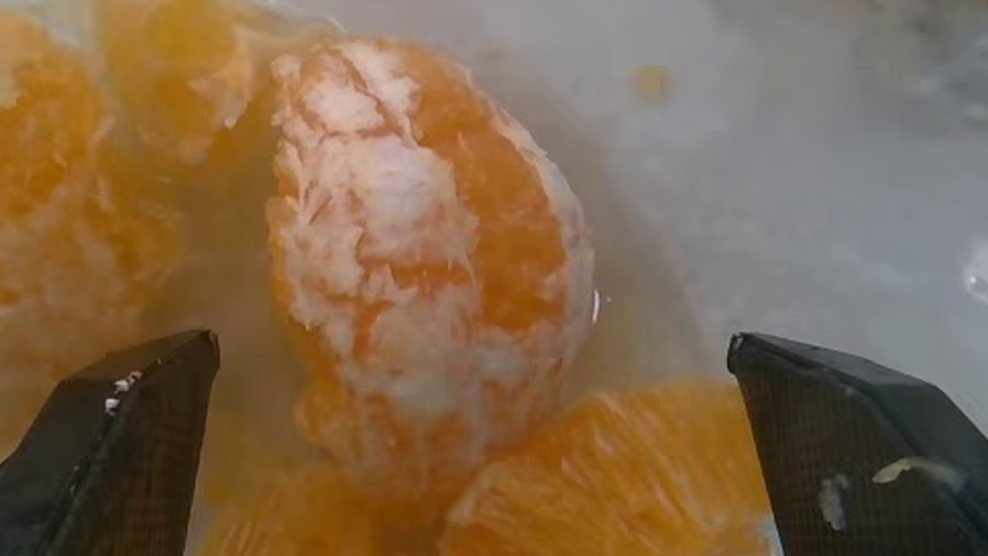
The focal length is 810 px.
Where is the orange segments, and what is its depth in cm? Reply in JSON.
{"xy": [430, 286], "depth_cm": 8.8}
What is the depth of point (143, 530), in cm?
7.5
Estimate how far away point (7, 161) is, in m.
0.083
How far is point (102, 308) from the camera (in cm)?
9.2
